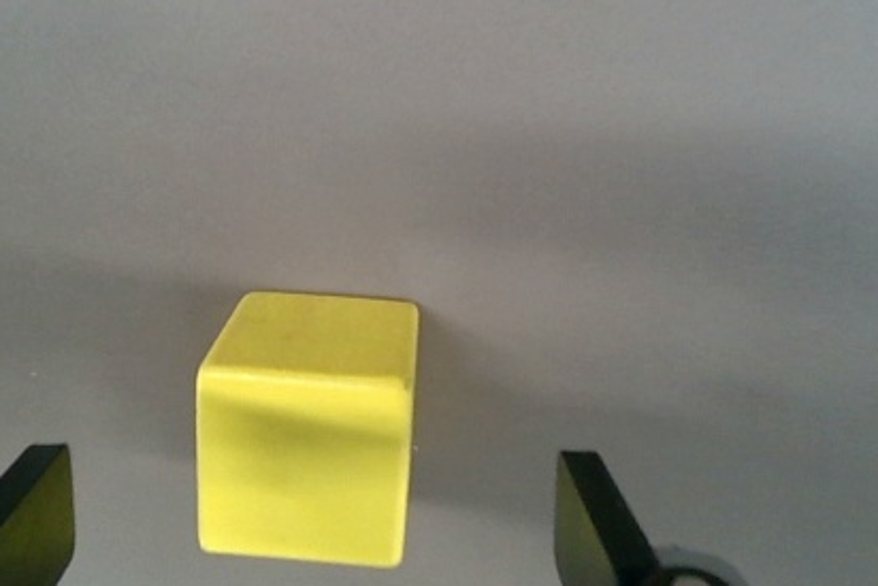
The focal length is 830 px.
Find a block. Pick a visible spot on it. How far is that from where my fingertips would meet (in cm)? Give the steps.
Where the fingertips would meet: at (321, 471), depth: about 16.4 cm
Block: at (307, 454), depth: about 18.9 cm
Forward = object depth - fingertip depth = 18.9 - 16.4 = 2.5 cm
Right of the fingertips: about -0.5 cm
Down from the fingertips: about 0.5 cm
Straight-line distance = sqrt(forward^2 + right^2 + down^2) = sqrt(2.5^2 + (-0.5)^2 + 0.5^2) = 2.6 cm
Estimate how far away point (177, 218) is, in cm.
23.3
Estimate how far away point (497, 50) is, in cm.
21.6
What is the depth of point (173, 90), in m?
0.224
